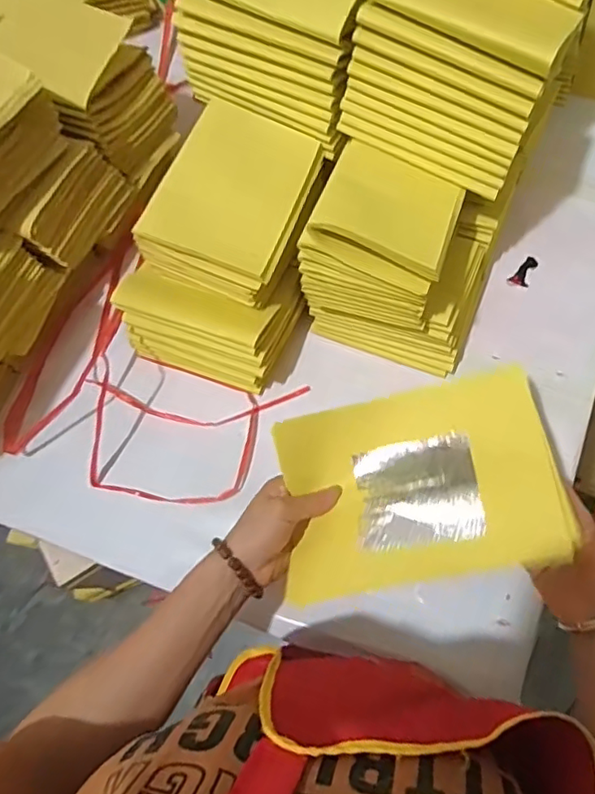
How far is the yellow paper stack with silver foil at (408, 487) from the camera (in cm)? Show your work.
Edge pixels: (286, 578), (580, 529)
Real size ≈ 25.1 cm
Size in the image = sqrt((580 - 286)^2 + (578 - 529)^2) = 298 px
Focal length ≈ 570 px
Depth = focal length * real size / size in the image = 570 * 25.1 / 298 = 48.0 cm
